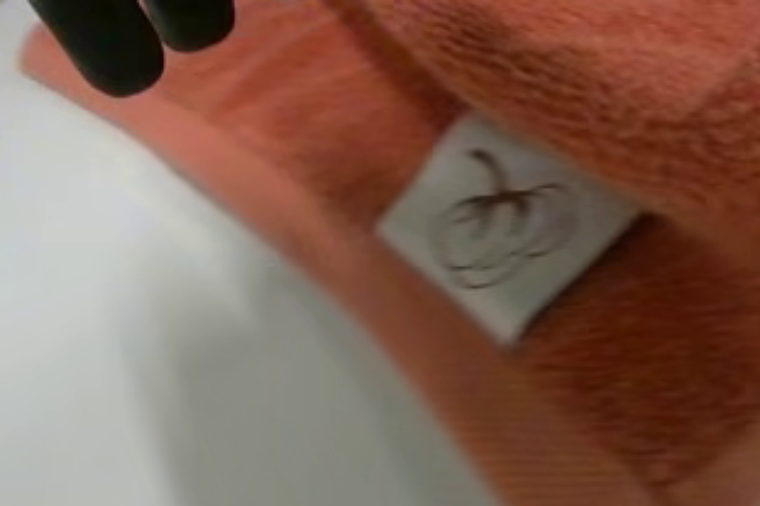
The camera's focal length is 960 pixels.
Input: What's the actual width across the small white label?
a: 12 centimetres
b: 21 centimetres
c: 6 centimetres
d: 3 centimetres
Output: d
